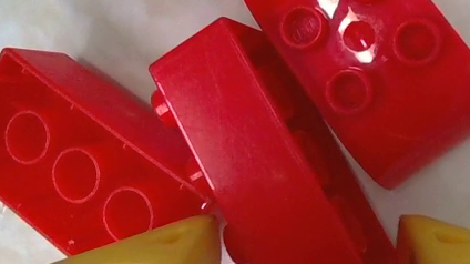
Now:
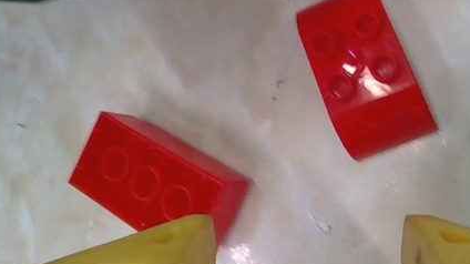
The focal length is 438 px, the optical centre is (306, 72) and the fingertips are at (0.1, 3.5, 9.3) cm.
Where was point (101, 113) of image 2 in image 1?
[4, 51]
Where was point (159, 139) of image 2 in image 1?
[100, 106]
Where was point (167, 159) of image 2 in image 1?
[114, 141]
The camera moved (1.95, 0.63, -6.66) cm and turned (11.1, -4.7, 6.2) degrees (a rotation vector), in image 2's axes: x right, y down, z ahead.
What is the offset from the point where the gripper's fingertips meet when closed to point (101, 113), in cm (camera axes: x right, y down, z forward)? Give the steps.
Same point in image 1: (4, 51)
Lens distortion: small
Corrected for the turn = (4, 51) rotated by (-11.1, 4.7, -6.2) degrees = (54, 165)
Shift in y = 165 - 113 = 52 px
Pixels from centre = 165 - 72 = 93 px
Depth = (focal length * move down - pixels from centre * move ahead) / shift = (438 * 0.63 - 93 * (-6.66)) / 52 = (275.94 - (-619.38)) / 52 = 895.32 / 52 = 17.2 cm
Right of the camera = (x - centre x) * depth / focal length = (101 - 306) * 17.2 / 438 = -8.1 cm
Down from the camera = (y - centre y) * depth / focal length = (113 - 72) * 17.2 / 438 = 1.6 cm
Offset = (right, down, depth) - fingertips = (-8.1, 1.6, 17.2) - (0.1, 3.5, 9.3) = (-8.2, -1.9, 7.9) cm
Would the fingertips close on that exact spot? no
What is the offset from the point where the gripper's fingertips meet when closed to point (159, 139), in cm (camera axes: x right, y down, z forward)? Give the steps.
Same point in image 1: (100, 106)
Lens distortion: small
Corrected for the turn = (100, 106) rotated by (-11.1, 4.7, -6.2) degrees = (145, 212)
Shift in y = 212 - 139 = 73 px
Pixels from centre = 212 - 72 = 140 px
Depth = (focal length * move down - pixels from centre * move ahead) / shift = (438 * 0.63 - 140 * (-6.66)) / 73 = (275.94 - (-932.4)) / 73 = 1208.34 / 73 = 16.6 cm
Right of the camera = (x - centre x) * depth / focal length = (159 - 306) * 16.6 / 438 = -5.6 cm
Down from the camera = (y - centre y) * depth / focal length = (139 - 72) * 16.6 / 438 = 2.5 cm
Offset = (right, down, depth) - fingertips = (-5.6, 2.5, 16.6) - (0.1, 3.5, 9.3) = (-5.7, -1.0, 7.3) cm
Would the fingertips close on that exact spot? no
